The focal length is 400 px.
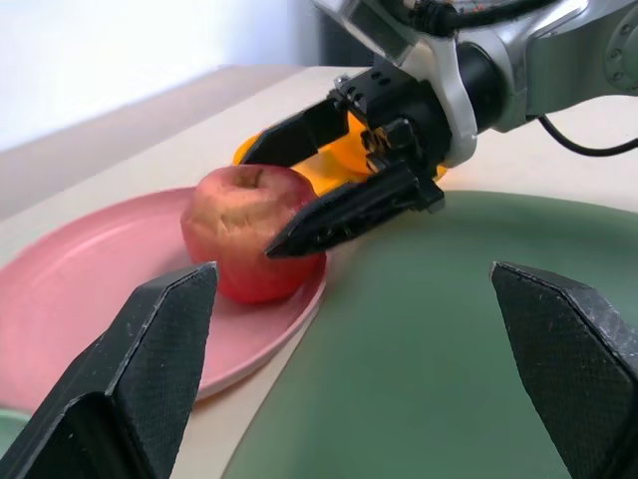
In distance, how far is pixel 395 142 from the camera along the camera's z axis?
18.3 centimetres

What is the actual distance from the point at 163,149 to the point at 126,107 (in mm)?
296

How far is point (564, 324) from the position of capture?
7.2 centimetres

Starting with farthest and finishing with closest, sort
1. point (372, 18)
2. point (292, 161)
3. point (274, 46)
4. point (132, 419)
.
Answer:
1. point (274, 46)
2. point (292, 161)
3. point (372, 18)
4. point (132, 419)

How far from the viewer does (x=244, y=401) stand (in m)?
0.19

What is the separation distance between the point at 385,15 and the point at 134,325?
0.521 feet

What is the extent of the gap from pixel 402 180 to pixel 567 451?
0.12 metres

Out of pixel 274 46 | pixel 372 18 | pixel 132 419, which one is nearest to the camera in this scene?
pixel 132 419

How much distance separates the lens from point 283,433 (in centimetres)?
17.6

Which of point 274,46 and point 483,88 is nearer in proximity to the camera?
point 483,88

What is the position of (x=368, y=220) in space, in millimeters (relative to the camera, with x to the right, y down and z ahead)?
(22, -10, 178)

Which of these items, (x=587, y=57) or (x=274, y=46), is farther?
(x=274, y=46)

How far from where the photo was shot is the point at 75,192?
419 mm

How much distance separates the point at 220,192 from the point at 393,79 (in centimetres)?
10.5

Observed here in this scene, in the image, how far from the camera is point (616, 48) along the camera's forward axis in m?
0.19

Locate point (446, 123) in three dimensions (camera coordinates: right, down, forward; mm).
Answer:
(61, -57, 190)

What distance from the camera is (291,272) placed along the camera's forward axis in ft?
0.73

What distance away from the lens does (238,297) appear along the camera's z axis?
226 millimetres

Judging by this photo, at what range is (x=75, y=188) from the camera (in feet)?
1.41

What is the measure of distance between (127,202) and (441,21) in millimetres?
263

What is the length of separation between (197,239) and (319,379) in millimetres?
98

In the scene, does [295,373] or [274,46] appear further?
[274,46]

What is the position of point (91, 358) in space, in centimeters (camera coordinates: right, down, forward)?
(-3.6, 1.8, 6.2)
